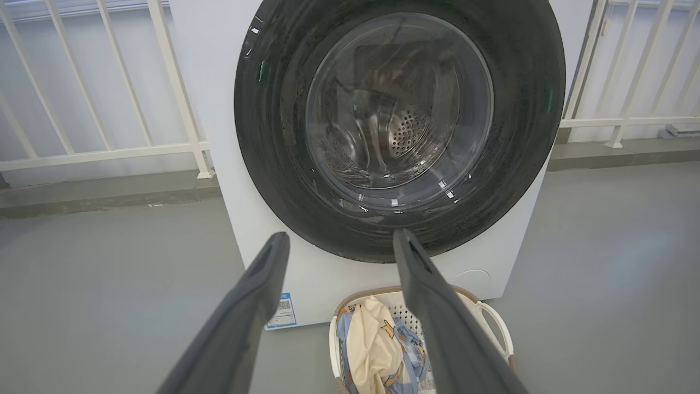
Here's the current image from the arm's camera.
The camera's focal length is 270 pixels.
What's the distance from my viewpoint to pixel <597, 185> in m? Just the number.
=> 1.088
Say which is more distant from the camera: pixel <592, 109> or pixel <581, 376>.
=> pixel <592, 109>
How far back from the lens is pixel <495, 242> in m? Just the number.
=> 0.535
please estimate depth for pixel <228, 191>
Report lengths in m. Just the number.
=> 0.414
distance from pixel <592, 109> to pixel <495, 242> in m? Just the number.
=> 1.236
If I drew a straight line from pixel <108, 131> to pixel <597, 185>, how long would it be in m? Just the number.
=> 2.014
pixel <108, 131> further from lens than pixel <339, 142>
Answer yes or no.
=> yes
